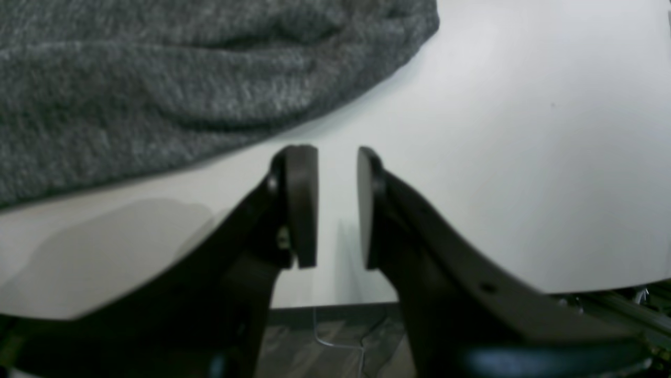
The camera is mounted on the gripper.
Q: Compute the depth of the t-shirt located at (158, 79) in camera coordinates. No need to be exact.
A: 5 inches.
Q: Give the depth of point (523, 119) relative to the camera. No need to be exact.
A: 9 inches.
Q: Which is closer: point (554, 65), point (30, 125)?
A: Point (30, 125).
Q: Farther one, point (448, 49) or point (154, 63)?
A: Point (448, 49).
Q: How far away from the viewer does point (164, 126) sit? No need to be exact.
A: 5 inches.
